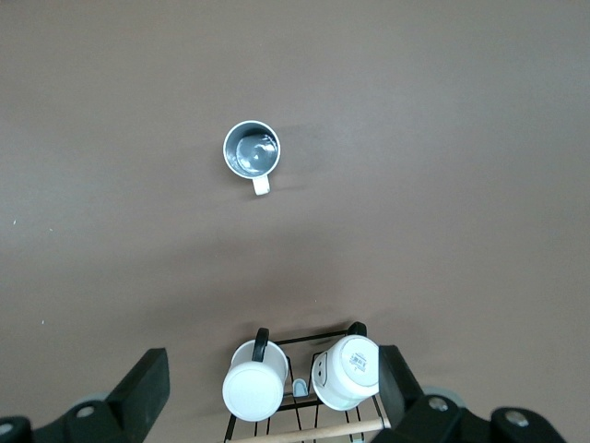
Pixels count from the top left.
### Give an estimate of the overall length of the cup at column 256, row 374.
close to 12.0 cm

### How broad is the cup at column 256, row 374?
8.1 cm, roughly.

